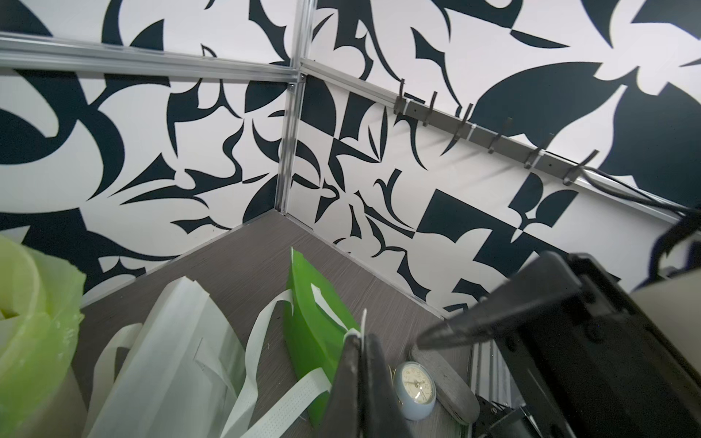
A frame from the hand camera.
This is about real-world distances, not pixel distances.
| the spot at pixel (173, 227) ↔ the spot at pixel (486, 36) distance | 80 centimetres. |
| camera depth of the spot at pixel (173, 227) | 59 centimetres. |
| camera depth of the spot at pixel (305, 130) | 78 centimetres. |
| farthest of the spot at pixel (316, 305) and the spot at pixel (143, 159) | The spot at pixel (143, 159). |
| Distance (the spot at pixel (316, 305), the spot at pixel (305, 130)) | 57 centimetres. |
